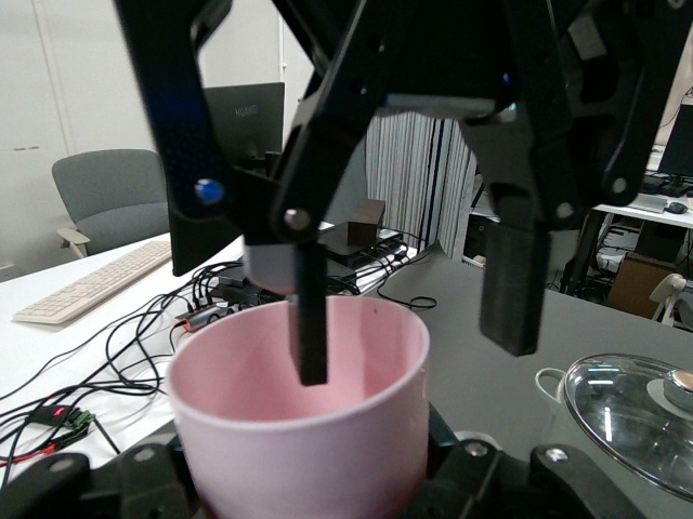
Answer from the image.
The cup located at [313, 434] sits 0.083 metres from the camera.
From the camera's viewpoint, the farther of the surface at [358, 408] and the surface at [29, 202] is the surface at [29, 202].
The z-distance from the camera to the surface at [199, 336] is 0.122 metres.
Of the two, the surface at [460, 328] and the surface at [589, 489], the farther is the surface at [460, 328].
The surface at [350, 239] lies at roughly 1.180 metres from the camera.
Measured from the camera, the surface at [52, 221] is 2.017 metres away.
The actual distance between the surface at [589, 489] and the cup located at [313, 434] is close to 0.064 metres.
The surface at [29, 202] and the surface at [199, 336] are 2.330 metres apart.
